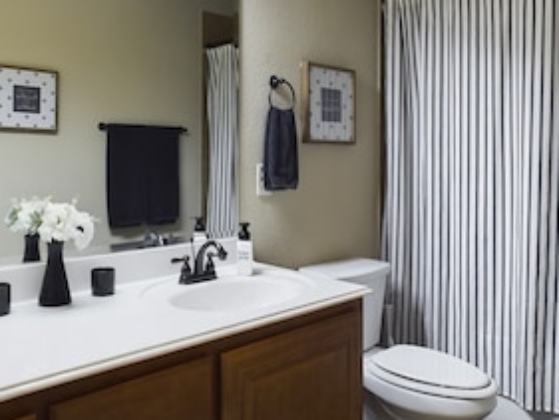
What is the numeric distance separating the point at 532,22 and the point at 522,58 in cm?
15

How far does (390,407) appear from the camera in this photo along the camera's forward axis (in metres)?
2.08

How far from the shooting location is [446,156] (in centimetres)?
256

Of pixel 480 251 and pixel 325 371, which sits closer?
pixel 325 371

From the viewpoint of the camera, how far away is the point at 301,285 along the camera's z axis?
1781mm

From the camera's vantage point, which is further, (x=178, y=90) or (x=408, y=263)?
(x=408, y=263)

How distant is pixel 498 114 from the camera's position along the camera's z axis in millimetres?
2397

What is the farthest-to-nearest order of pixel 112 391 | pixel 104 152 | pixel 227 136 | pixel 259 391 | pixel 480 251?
pixel 480 251 → pixel 227 136 → pixel 104 152 → pixel 259 391 → pixel 112 391

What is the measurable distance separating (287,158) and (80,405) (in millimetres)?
1336

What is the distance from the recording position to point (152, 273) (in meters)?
1.82

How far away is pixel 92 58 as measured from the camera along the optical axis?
163 centimetres

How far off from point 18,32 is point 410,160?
1.88 metres

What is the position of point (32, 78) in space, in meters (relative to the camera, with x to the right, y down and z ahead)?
(-0.74, -0.40, 1.50)

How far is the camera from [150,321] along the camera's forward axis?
137 centimetres

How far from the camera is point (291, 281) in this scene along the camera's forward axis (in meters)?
1.83

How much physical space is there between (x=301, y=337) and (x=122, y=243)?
67 centimetres

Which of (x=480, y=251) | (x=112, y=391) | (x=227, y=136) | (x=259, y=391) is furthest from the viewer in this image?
(x=480, y=251)

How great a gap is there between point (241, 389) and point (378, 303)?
121 centimetres

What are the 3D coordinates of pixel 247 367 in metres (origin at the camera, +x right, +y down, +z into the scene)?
(-0.09, 0.38, 1.39)

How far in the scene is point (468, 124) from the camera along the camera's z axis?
2484 millimetres

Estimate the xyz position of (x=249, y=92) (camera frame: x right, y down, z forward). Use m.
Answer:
(-0.13, -0.47, 2.08)

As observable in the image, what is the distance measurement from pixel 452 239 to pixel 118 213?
156cm
